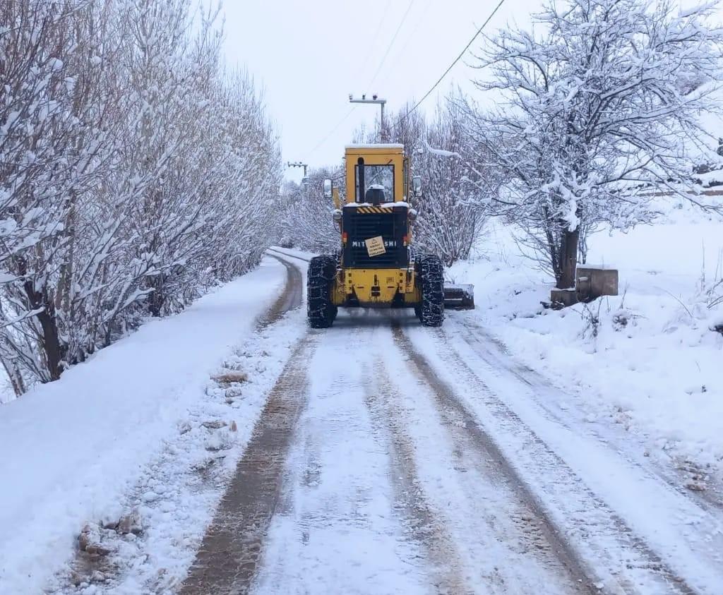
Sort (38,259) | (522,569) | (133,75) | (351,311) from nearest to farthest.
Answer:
1. (522,569)
2. (38,259)
3. (133,75)
4. (351,311)

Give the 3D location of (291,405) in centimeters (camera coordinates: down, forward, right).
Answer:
(109, 671, -70)

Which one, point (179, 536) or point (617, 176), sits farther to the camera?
point (617, 176)

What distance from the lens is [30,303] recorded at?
8391mm

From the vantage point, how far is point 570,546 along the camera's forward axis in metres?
3.72

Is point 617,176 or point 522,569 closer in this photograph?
point 522,569

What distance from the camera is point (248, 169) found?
869 inches

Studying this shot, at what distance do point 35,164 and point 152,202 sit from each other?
20.5ft

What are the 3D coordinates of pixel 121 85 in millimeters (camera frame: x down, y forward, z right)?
(-3015, 9469, -3422)

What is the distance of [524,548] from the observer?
3.71m

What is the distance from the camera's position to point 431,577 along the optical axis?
3.39m

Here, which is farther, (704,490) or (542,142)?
(542,142)

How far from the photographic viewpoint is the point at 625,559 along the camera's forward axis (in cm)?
357

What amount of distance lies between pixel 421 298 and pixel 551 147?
3.50m

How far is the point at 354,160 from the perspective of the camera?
41.1ft

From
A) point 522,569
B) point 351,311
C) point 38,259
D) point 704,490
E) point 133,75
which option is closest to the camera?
point 522,569

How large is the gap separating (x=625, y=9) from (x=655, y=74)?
1.31 m

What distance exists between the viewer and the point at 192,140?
1277 cm

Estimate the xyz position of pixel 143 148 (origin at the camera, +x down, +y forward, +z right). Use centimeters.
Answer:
(-237, 1059, -347)

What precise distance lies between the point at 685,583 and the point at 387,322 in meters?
9.44

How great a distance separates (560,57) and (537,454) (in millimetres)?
8459

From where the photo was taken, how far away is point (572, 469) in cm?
487

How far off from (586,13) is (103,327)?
9455 mm
